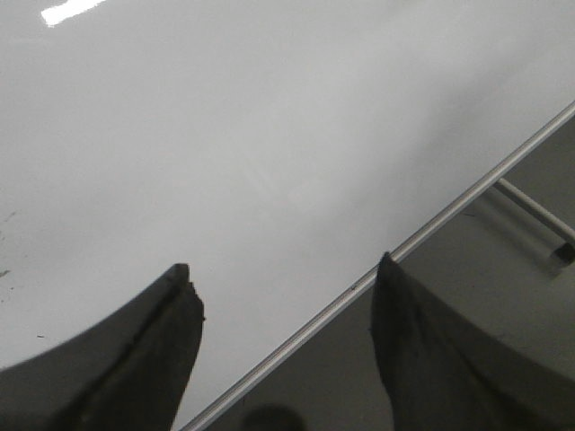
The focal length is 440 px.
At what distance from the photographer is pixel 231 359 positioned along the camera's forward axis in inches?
16.28

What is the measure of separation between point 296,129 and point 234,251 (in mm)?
119

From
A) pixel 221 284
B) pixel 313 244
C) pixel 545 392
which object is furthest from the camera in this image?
pixel 313 244

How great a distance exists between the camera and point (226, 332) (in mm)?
402

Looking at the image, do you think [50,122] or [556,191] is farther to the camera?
[556,191]

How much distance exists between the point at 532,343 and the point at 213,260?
3.287 ft

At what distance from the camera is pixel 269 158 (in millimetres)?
374

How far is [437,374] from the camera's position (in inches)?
3.27

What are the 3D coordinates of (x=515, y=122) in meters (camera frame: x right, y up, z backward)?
(0.261, 0.084, -0.511)

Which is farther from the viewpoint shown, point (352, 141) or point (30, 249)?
point (352, 141)

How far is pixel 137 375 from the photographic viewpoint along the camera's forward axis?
0.080 metres

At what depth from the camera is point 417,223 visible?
19.01 inches

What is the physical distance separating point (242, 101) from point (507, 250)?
108.7 cm

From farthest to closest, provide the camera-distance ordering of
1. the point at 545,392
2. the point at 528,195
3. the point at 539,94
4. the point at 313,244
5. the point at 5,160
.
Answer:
1. the point at 528,195
2. the point at 539,94
3. the point at 313,244
4. the point at 5,160
5. the point at 545,392

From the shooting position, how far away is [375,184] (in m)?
0.439

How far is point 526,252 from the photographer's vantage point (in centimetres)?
119.5

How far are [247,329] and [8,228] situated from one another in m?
0.216

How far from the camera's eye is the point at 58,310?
12.68 inches

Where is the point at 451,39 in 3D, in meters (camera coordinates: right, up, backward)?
(0.157, 0.151, -0.427)

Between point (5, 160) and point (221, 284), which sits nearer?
point (5, 160)

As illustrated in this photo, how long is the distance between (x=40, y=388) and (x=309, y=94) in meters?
0.335

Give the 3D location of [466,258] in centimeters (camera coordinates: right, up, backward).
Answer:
(48.5, -17.0, -120.4)

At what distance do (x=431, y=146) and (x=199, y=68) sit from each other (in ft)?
0.840
